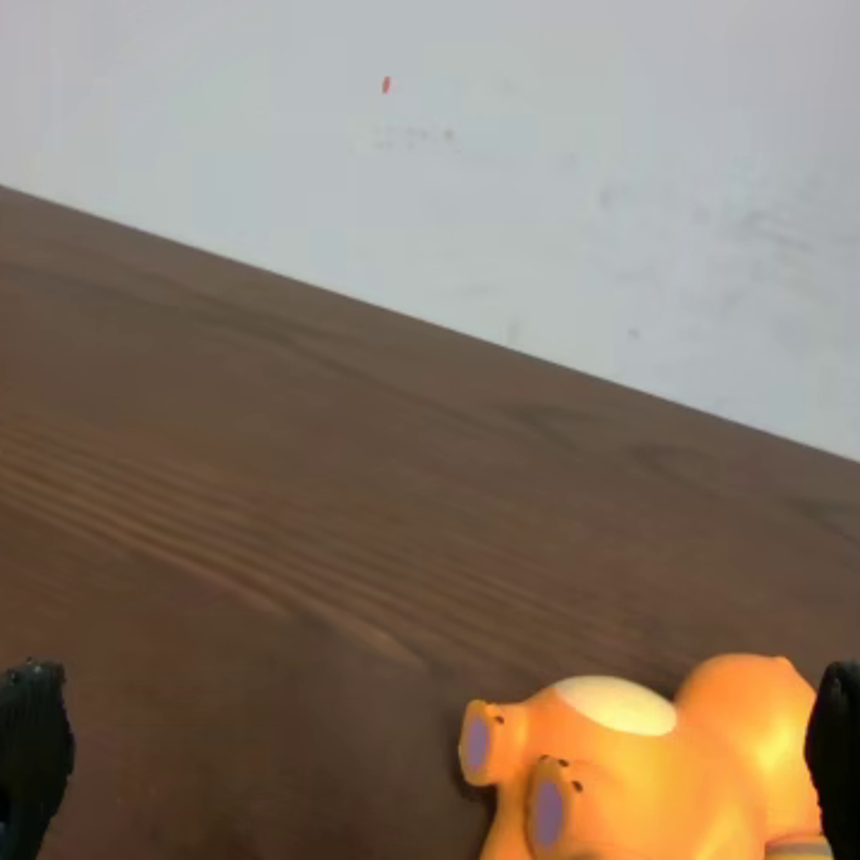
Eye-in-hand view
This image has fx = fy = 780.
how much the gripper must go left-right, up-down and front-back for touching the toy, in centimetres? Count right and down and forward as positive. [5.8, 10.9, 8.1]
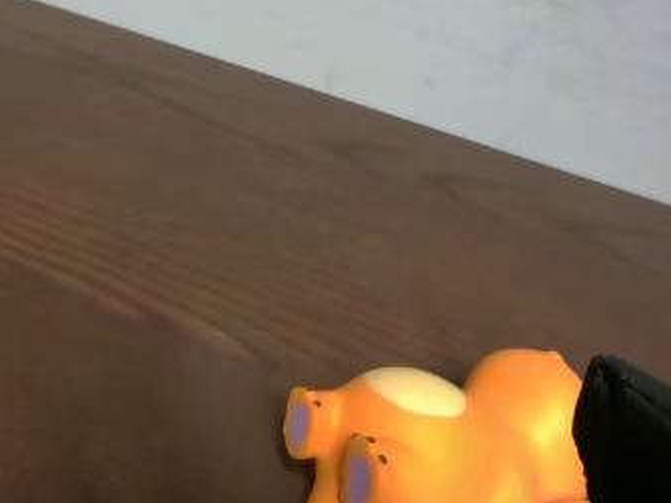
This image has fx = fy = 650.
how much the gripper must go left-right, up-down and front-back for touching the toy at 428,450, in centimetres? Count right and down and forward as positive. [5.8, 10.9, 8.1]
